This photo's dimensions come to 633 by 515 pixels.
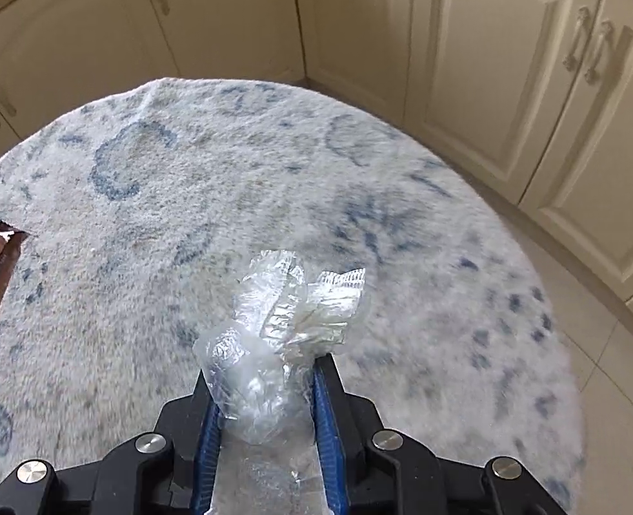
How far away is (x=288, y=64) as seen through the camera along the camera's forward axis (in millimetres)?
1181

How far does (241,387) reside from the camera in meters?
0.12

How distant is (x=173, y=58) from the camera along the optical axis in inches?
34.31

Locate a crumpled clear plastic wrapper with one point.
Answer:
[266,356]

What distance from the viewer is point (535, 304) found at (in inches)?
7.70

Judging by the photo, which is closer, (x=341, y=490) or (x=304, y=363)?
(x=341, y=490)

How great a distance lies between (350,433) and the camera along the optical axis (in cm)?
8.1

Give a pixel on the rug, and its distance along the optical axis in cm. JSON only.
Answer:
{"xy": [435, 305], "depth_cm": 20.0}

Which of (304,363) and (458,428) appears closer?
(304,363)

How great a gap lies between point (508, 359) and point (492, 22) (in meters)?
0.77

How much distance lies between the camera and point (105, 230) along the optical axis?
0.24 meters

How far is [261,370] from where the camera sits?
4.68 inches

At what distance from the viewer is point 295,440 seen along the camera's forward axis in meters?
0.10

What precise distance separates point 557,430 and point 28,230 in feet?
1.21

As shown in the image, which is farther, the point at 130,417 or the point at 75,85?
the point at 75,85

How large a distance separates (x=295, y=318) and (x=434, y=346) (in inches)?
3.58

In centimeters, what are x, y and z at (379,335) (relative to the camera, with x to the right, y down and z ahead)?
(3.1, 3.8, 19.4)

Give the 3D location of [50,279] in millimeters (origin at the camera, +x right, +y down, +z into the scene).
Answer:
(-175, 14, 220)

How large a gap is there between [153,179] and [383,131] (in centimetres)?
16.2
